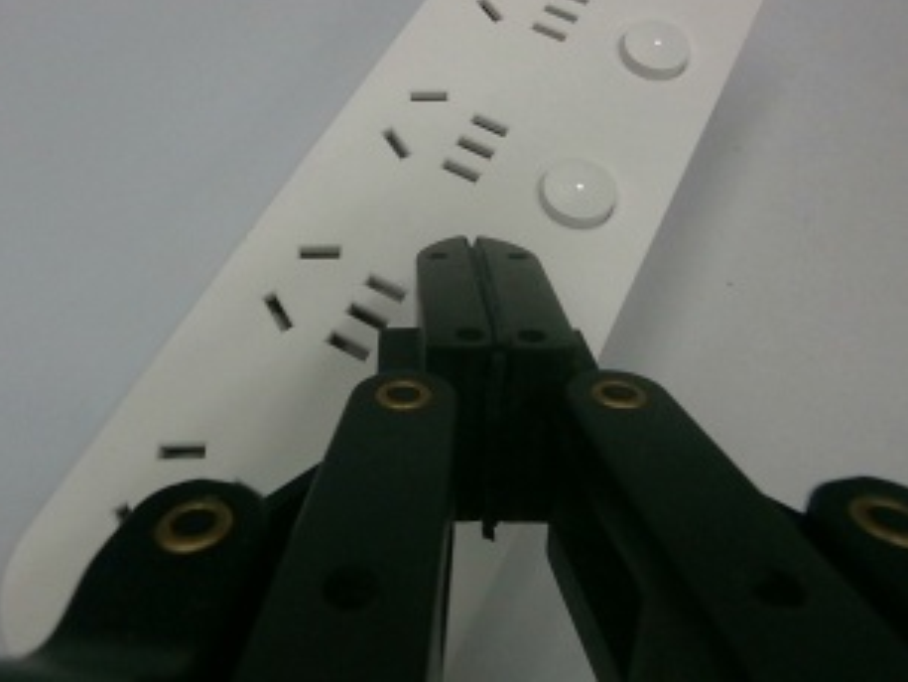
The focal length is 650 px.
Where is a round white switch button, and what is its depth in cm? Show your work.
Location: (579, 195)
Edges: (540, 195), (614, 195)
Size in the image = 614 − 540 = 74 px
True size ≈ 1.5 cm
Depth = focal length × true size ÷ size in the image = 650 × 1.5 ÷ 74 = 13.2 cm
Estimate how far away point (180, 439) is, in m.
0.108
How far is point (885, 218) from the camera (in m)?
0.163
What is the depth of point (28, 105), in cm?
17.4
